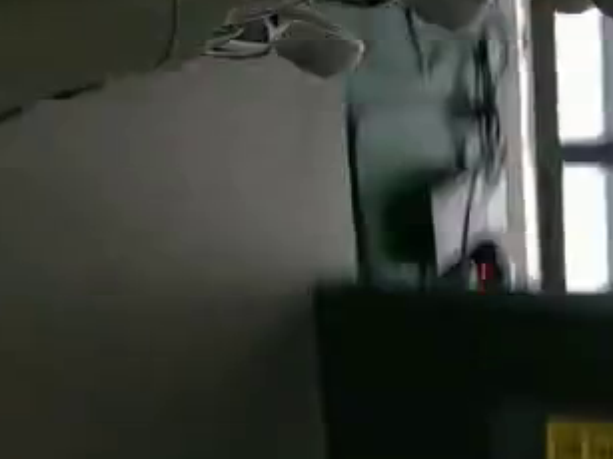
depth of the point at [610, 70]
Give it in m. 2.27m
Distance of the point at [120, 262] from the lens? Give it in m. 0.29m
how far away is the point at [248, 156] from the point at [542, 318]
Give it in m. 0.13m
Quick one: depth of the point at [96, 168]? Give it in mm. 285mm
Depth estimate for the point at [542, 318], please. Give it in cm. 33cm
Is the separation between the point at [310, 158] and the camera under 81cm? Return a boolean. true
